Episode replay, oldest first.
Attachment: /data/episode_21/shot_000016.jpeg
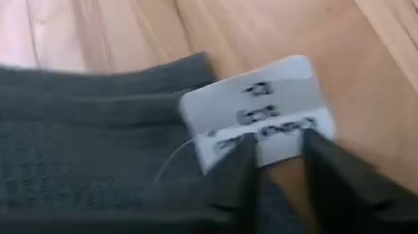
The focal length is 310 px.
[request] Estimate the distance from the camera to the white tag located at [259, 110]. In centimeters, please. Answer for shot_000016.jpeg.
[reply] 10.3
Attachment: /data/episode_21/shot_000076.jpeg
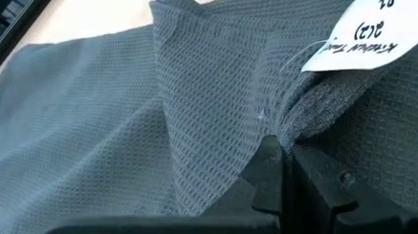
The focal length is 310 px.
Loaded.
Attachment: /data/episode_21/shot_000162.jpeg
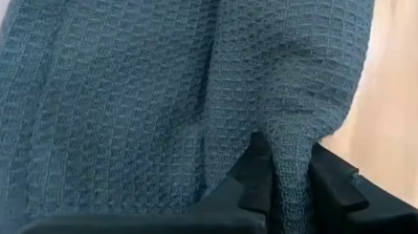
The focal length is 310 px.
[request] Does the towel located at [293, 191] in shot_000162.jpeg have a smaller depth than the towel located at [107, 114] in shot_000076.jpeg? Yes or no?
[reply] Yes.
